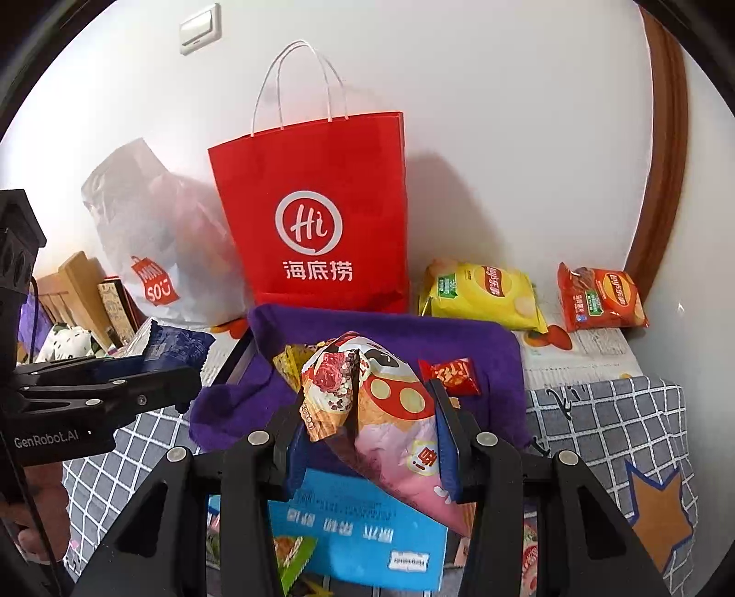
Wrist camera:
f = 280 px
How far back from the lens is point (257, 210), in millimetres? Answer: 305 millimetres
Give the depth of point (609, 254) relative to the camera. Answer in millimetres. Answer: 396 millimetres
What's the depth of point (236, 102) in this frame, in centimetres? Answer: 31.8 centimetres
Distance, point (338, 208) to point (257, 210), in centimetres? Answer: 10.2 centimetres
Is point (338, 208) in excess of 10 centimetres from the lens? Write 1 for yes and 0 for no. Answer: 1
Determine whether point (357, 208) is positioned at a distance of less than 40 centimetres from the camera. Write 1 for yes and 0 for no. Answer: 1
